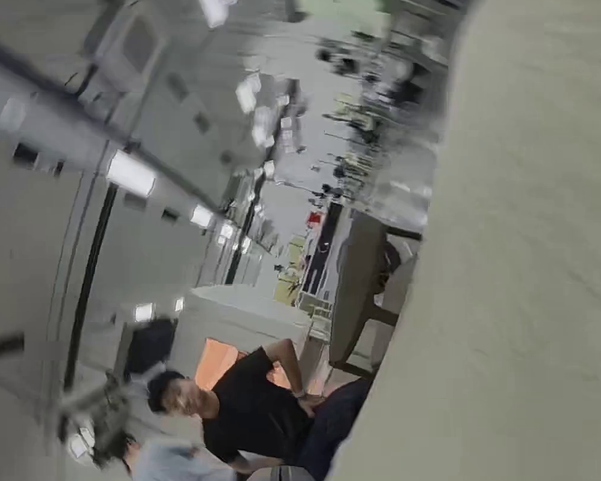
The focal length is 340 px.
Operator: How far does the point at (457, 385) lie from the point of view of this shot?
Options: 0.86 m | 0.47 m
Robot: 0.47 m
Operator: Estimate the camera's range to the point at (243, 215).
Options: 8.66 m | 4.36 m
Robot: 8.66 m
Operator: How far does the camera sit from the point at (475, 431)?
Options: 0.21 m | 0.12 m | 0.37 m
Robot: 0.37 m
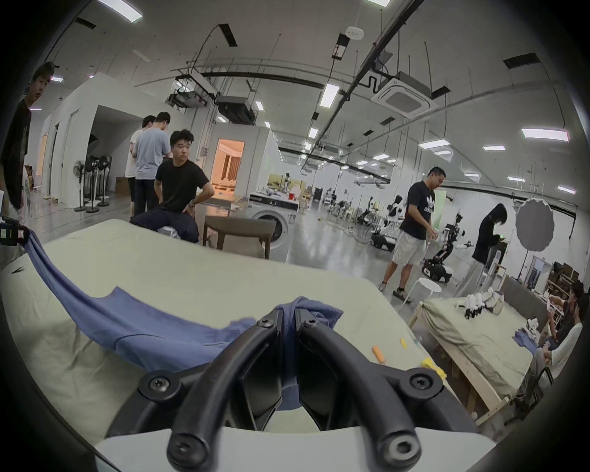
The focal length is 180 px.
Operator: How far does the point at (381, 275) lie from the point of view of this shot?
Options: 5.49 m | 2.80 m
Robot: 2.80 m
Operator: Estimate the camera's range to the point at (369, 244).
Options: 6.89 m | 4.74 m
Robot: 4.74 m
Operator: How far does the camera sit from the point at (144, 162)?
Options: 4.03 m | 1.50 m | 0.91 m | 2.46 m
Robot: 1.50 m
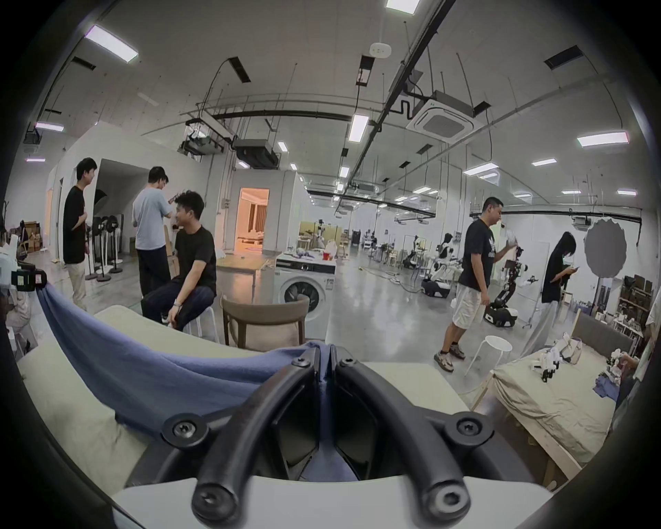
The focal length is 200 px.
Operator: How far does the point at (444, 246) lie from the point of view of this shot?
Options: 8.78 m | 6.04 m | 4.16 m
Robot: 4.16 m
Operator: Estimate the camera's range to the point at (209, 193).
Options: 1.96 m | 3.27 m | 1.18 m | 5.46 m
Robot: 5.46 m
Operator: How far does the camera sit from the point at (362, 115)?
Options: 2.93 m | 4.32 m
Robot: 2.93 m
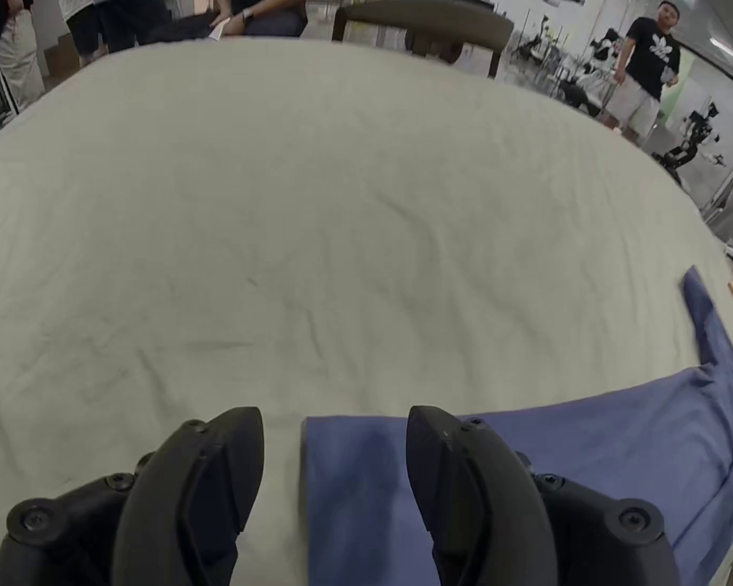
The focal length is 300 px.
Operator: How far does the point at (256, 291) lie from the point of view of this shot?
Options: 0.16 m | 0.08 m
Robot: 0.16 m
Operator: Estimate the camera's range to the point at (224, 276).
Options: 0.16 m | 0.34 m
Robot: 0.16 m
Operator: How far does the camera sit from the point at (581, 399)?
Options: 0.08 m | 0.63 m | 0.16 m | 0.32 m
Robot: 0.16 m
